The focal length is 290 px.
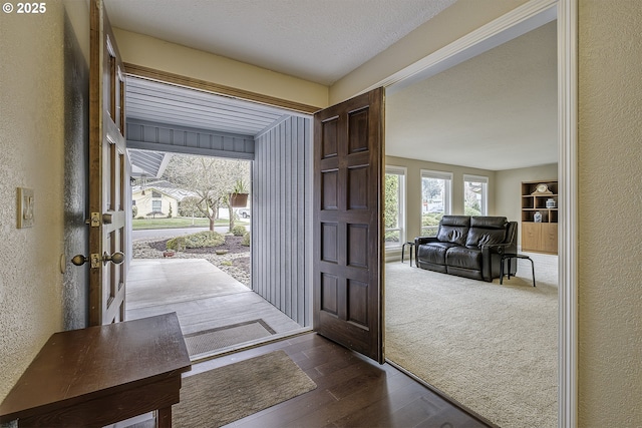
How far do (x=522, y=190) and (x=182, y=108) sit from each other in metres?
9.16

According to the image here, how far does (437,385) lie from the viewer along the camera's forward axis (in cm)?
202

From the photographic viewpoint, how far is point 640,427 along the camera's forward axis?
44.2 inches

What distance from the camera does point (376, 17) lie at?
191cm

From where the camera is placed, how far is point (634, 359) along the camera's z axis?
1140 mm

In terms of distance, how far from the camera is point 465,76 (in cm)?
284

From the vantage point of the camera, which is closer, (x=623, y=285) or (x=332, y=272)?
(x=623, y=285)

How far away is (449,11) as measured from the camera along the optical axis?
181 centimetres

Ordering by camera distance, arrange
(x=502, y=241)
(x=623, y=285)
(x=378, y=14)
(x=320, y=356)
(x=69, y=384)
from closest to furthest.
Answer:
1. (x=69, y=384)
2. (x=623, y=285)
3. (x=378, y=14)
4. (x=320, y=356)
5. (x=502, y=241)

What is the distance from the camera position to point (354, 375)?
2115 mm

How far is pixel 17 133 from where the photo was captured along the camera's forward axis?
2.74 feet

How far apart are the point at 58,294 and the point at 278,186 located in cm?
314

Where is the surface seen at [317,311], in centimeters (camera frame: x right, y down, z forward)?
(-3, 93, 280)

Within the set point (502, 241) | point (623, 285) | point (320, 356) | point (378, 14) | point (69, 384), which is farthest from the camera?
point (502, 241)

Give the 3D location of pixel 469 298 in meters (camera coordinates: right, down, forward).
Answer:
(2.07, 1.17, 4.07)

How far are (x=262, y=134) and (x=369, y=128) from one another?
2.77 metres

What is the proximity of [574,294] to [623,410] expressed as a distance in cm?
46

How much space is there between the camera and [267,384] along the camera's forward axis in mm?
1997

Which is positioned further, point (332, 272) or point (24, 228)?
point (332, 272)

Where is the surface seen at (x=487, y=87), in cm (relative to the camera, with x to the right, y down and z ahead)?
(174, -133, 308)

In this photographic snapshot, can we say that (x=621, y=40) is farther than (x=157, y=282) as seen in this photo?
No

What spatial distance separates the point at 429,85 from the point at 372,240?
1.91 metres

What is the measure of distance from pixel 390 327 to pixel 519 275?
3.79 m
